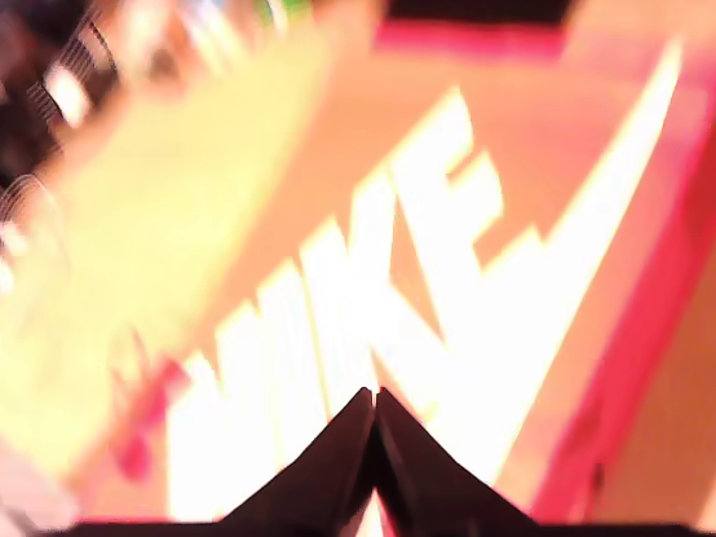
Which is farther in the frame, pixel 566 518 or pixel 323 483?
pixel 566 518

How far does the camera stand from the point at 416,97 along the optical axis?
0.317 m

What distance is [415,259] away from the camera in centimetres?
27.4

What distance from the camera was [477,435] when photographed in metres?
0.221

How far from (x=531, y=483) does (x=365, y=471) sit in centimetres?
12.2

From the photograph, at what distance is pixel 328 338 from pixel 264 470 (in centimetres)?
6.7

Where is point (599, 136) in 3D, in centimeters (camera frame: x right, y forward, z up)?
(10.1, 24.7, 5.5)

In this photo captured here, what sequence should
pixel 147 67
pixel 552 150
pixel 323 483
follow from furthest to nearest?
pixel 147 67 > pixel 552 150 > pixel 323 483

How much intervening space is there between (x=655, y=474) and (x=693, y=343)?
0.068 m

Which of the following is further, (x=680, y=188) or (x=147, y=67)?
(x=147, y=67)

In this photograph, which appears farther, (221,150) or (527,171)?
(221,150)

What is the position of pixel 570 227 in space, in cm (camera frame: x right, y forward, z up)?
(8.6, 23.7, 1.7)

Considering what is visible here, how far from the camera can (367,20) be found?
566 millimetres

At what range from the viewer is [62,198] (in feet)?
2.597

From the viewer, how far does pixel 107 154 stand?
0.768 m

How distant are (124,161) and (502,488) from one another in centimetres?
66.2

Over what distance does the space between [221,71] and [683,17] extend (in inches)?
19.19

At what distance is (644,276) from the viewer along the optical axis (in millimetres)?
214

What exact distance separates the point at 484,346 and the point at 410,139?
126 mm

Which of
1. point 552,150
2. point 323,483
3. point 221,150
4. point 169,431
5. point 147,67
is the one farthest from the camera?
point 147,67

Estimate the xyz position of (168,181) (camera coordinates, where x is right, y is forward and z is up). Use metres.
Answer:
(-0.210, 0.659, 0.096)

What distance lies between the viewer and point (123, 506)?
316 mm

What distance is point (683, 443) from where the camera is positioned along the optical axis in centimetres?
27.9
